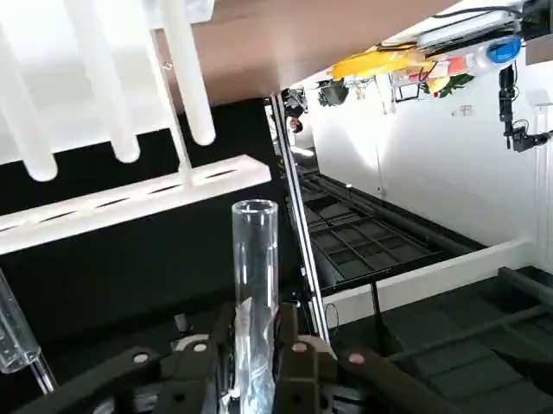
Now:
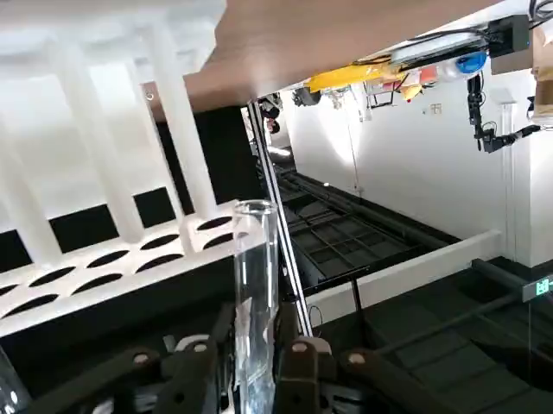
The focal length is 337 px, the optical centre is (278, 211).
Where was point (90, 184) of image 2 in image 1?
[94, 118]
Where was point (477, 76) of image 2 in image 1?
[510, 67]
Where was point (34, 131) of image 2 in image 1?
[41, 59]
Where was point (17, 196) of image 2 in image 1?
[15, 108]
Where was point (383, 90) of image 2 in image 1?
[409, 81]
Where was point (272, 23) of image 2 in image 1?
out of view
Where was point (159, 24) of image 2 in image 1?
out of view
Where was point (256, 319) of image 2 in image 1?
moved
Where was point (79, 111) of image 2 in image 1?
[77, 22]
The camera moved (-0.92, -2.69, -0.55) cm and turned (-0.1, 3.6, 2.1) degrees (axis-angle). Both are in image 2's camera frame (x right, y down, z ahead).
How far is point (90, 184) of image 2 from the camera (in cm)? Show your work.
In image 1: (94, 118)
Lens distortion: small
Corrected for the turn = (94, 118) rotated by (0.1, -3.6, -2.1) degrees = (62, 121)
Shift in y = 121 − 184 = -63 px
Pixels from centre = 121 − 211 = -90 px
Depth = (focal length × move down − pixels from centre × move ahead) / shift = (337 × (-2.69) − (-90) × (-0.55)) / (-63) = (-906.53 − 49.5) / (-63) = -956.03 / (-63) = 15.2 cm
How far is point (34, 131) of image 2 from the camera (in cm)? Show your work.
In image 1: (41, 59)
Lens distortion: small
Corrected for the turn = (41, 59) rotated by (0.1, -3.6, -2.1) degrees = (2, 60)
Shift in y = 60 − 131 = -71 px
Pixels from centre = 60 − 211 = -151 px
Depth = (focal length × move down − pixels from centre × move ahead) / shift = (337 × (-2.69) − (-151) × (-0.55)) / (-71) = (-906.53 − 83.05) / (-71) = -989.58 / (-71) = 13.9 cm
